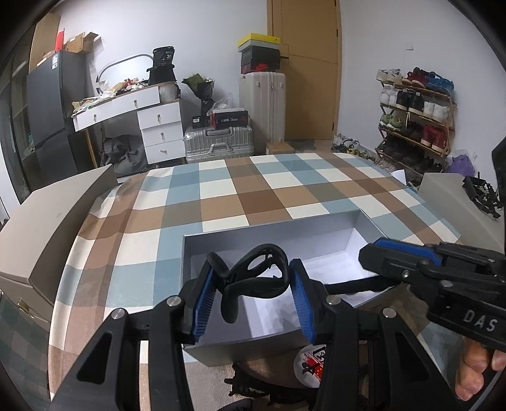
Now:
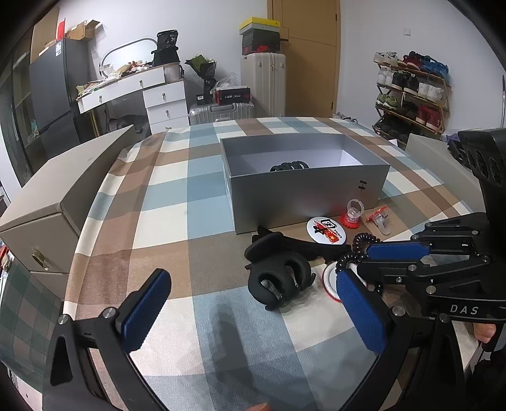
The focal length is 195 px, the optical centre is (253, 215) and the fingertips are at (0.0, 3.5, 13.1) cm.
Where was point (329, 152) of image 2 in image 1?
[337, 234]
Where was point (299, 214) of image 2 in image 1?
[287, 346]
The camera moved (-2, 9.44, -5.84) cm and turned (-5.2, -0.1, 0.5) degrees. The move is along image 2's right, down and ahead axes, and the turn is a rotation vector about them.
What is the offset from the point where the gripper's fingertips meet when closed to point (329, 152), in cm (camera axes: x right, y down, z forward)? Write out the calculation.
Same point in image 1: (337, 234)
Lens distortion: too large to triangulate
Estimated depth ≈ 26.1 cm
Right of the camera ≈ 11.2 cm
Down from the camera ≈ -9.4 cm
From the fingertips = (right, down, depth) - fingertips = (11.2, -9.4, 26.1) - (0.0, 3.5, 13.1) = (11.2, -12.9, 13.0) cm
Between the fingers? no
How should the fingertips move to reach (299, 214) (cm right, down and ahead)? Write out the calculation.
Same point in image 1: (287, 346)
Lens distortion: too large to triangulate
Estimated depth ≈ 19.3 cm
Right of the camera = (x - centre x) · depth / focal length = (299 - 253) · 19.3 / 195 = 4.6 cm
Down from the camera = (y - centre y) · depth / focal length = (214 - 215) · 19.3 / 195 = -0.1 cm
From the fingertips = (right, down, depth) - fingertips = (4.6, -0.1, 19.3) - (0.0, 3.5, 13.1) = (4.6, -3.6, 6.2) cm
Between the fingers? no
